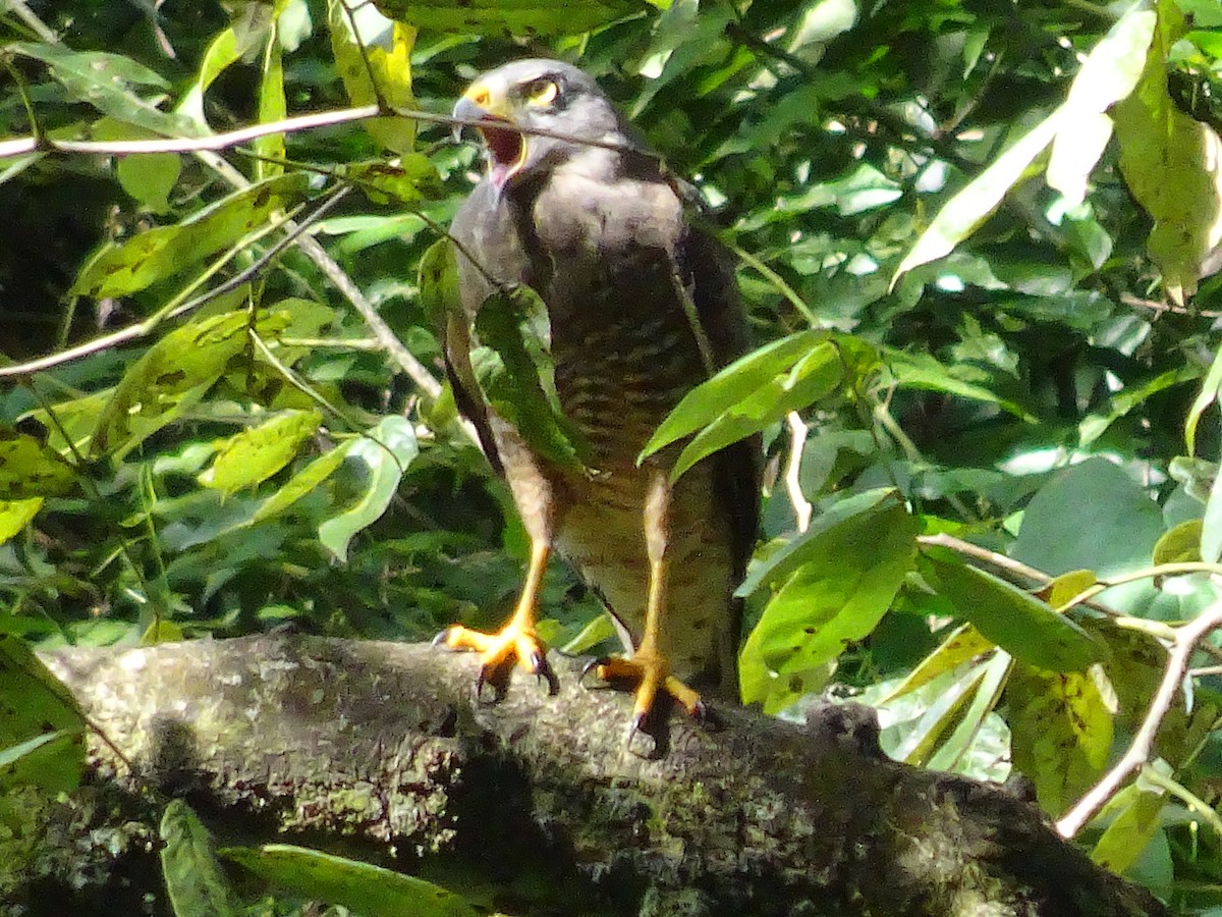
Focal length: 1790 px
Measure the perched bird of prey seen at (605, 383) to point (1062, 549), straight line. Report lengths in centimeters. 28.1 centimeters
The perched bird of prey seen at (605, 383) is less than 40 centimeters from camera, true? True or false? false
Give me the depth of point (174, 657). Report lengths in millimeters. 747 millimeters
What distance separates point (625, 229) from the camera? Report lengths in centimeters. 95.4 centimeters
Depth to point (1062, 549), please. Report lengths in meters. 0.833 meters
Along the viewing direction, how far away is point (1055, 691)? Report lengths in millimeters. 787 millimeters
